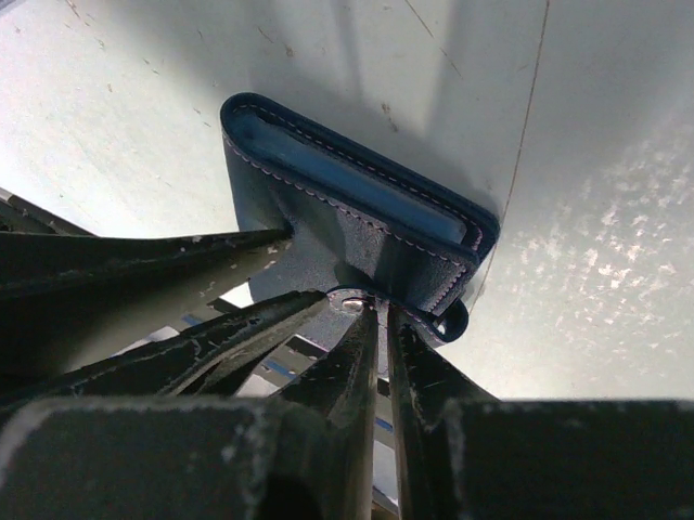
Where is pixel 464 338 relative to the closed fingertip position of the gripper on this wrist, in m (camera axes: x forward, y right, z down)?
(0.019, 0.032, 0.011)

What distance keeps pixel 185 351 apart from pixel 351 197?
2.05 inches

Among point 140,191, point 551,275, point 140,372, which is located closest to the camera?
point 140,372

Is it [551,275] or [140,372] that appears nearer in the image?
[140,372]

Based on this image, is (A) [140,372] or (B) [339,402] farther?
(A) [140,372]

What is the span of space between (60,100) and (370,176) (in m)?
0.14

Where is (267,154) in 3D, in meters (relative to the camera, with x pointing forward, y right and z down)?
(0.120, -0.020, -0.027)

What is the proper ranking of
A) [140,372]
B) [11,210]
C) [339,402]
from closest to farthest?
1. [339,402]
2. [140,372]
3. [11,210]

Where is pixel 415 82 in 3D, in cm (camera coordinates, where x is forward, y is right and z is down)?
(9.3, 1.4, -3.6)

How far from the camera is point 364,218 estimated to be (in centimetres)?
11.6

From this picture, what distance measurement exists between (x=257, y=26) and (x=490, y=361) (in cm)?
13.5

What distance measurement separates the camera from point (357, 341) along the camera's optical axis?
11.0cm

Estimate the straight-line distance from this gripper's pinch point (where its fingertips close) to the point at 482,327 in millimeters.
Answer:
36

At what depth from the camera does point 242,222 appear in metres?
0.15

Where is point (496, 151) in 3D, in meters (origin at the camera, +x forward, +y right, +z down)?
(0.095, 0.031, -0.023)

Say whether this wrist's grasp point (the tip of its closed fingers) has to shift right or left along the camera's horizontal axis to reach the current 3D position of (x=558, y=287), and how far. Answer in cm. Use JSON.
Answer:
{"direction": "right", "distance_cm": 4.4}

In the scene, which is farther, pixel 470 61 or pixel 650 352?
pixel 650 352

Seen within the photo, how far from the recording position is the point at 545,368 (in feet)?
0.51

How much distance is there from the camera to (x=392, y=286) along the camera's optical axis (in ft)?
0.44

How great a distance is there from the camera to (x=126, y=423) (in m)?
0.04

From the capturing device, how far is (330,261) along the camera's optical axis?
0.14 meters

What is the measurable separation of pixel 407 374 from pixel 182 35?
0.10 m

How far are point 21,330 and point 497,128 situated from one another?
10.8 cm

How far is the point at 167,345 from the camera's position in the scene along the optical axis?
0.10 meters

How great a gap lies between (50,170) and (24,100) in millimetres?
71

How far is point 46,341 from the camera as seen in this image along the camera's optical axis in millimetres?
114

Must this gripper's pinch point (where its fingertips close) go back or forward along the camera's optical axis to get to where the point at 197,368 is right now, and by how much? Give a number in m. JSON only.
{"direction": "back", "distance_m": 0.047}
